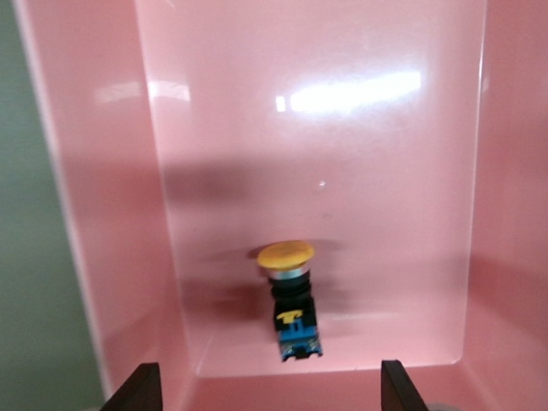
- forward distance from the jaw tips along the approach axis to the pink bin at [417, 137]: 10.1 cm
- end effector lateral offset to the pink bin: right: 9.4 cm
- up/down move to align with the pink bin (tool frame): up: 11.2 cm
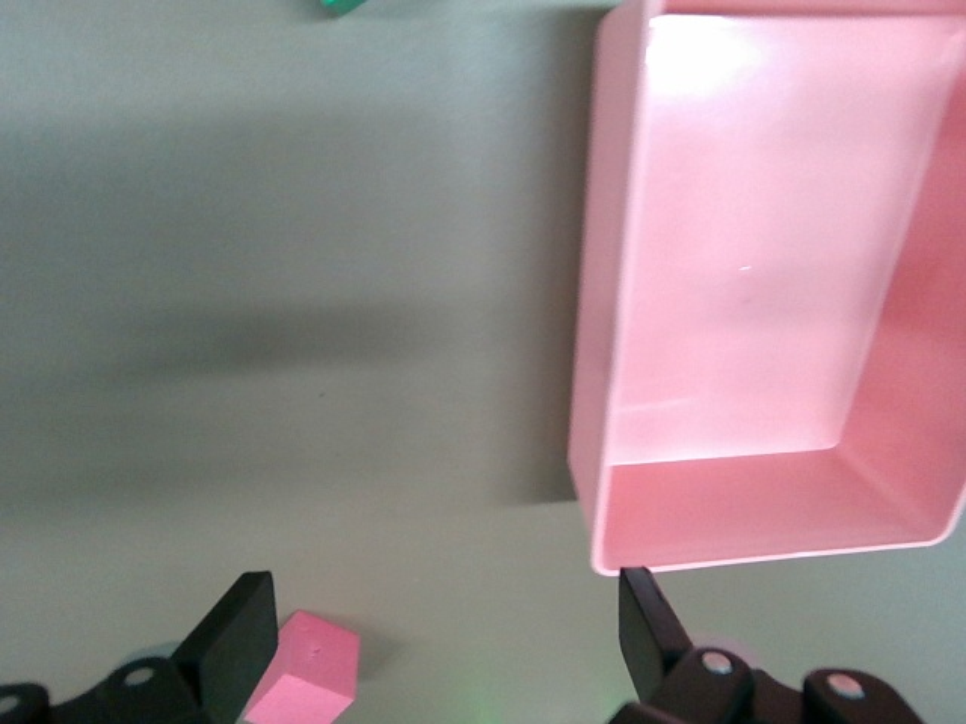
- forward distance from the jaw tips along the approach axis to the pink tray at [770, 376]: 26.5 cm
- end effector lateral offset to the pink tray: right: 22.2 cm
- up/down move to align with the pink cube at [307, 685] (tool frame): down: 20.9 cm
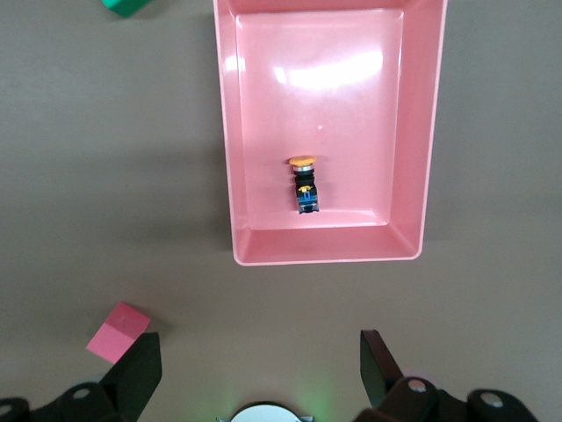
- forward distance from the jaw tips along the approach axis to the pink tray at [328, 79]: 31.9 cm
- end effector lateral offset to the pink tray: right: 7.6 cm
- up/down move to align with the pink tray (tool frame): up: 20.4 cm
